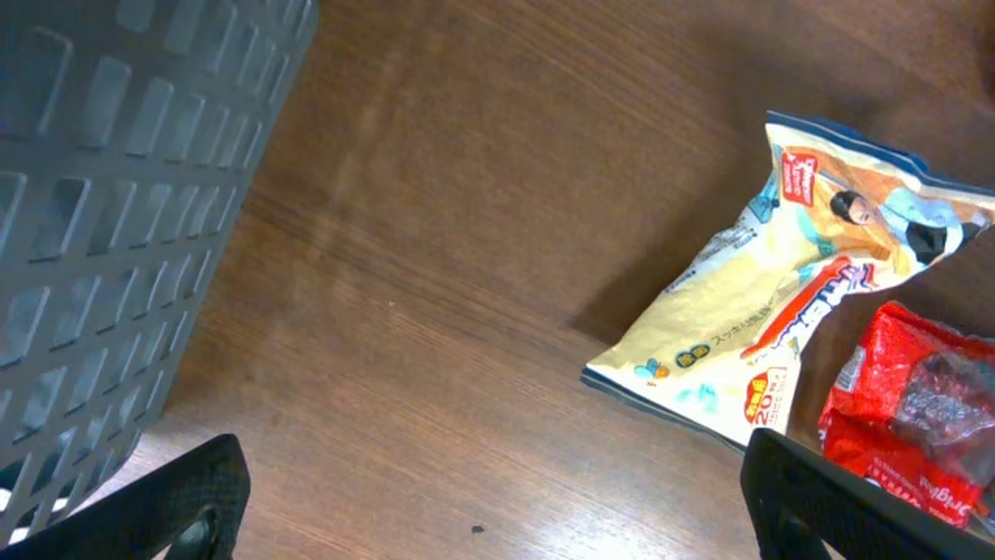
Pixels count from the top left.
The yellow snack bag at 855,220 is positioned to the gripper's right.
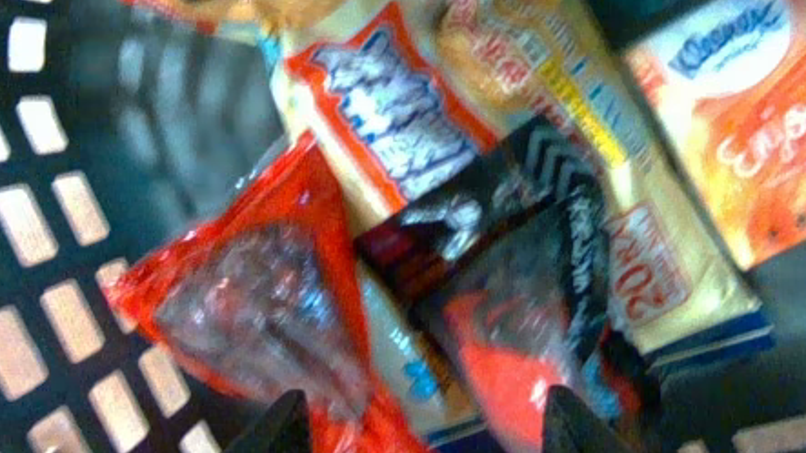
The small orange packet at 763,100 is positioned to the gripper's right.
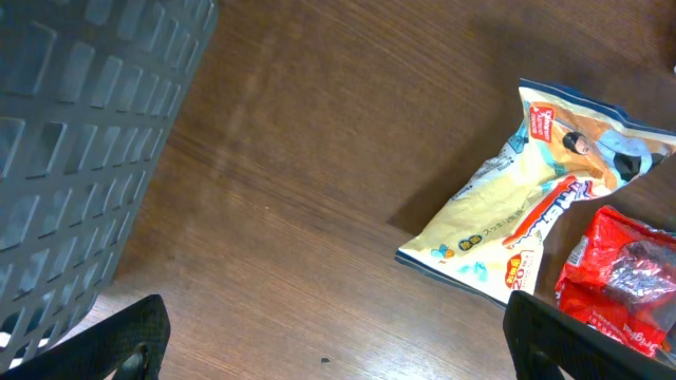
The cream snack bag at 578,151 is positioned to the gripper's right.
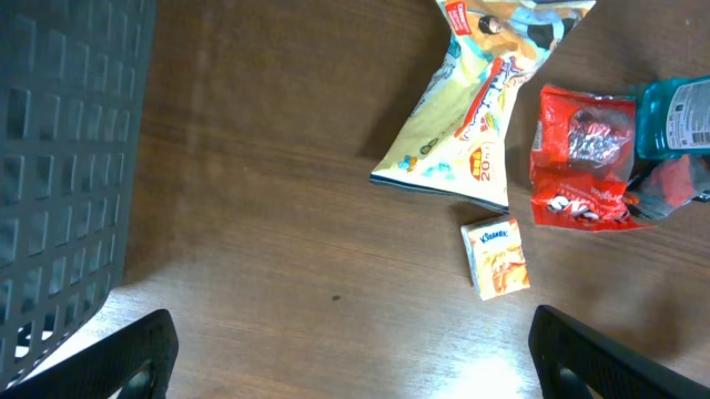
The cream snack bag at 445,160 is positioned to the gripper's right.
